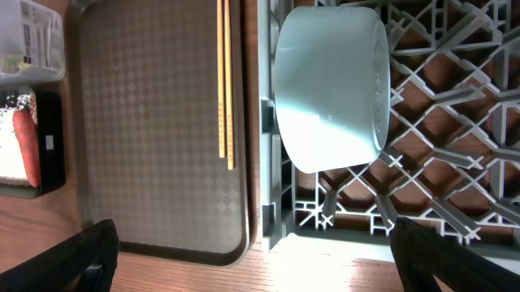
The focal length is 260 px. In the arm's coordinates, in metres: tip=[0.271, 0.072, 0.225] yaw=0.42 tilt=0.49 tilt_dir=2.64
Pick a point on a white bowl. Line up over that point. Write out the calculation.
White bowl: at (331, 61)
Where the gripper would land: (318, 166)
Error right in the image ≈ 0.021 m
Error up in the image ≈ 0.077 m
Image right, in the arm's axes = (cos(yaw), sin(yaw)) = (cos(0.42), sin(0.42)) = (0.913, 0.408)
Image up, in the arm's axes = (-sin(yaw), cos(yaw)) = (-0.408, 0.913)
Move = error right · image right + error up · image up = 0.021 · (0.913, 0.408) + 0.077 · (-0.408, 0.913) = (-0.012, 0.079) m
New position = tip + move = (0.271, 0.072) + (-0.012, 0.079) = (0.259, 0.151) m
Distance to move = √((-0.012)² + 0.079²) = 0.080 m
Lined up to begin with (within 0.02 m)? 0.080 ≥ 0.02, so no
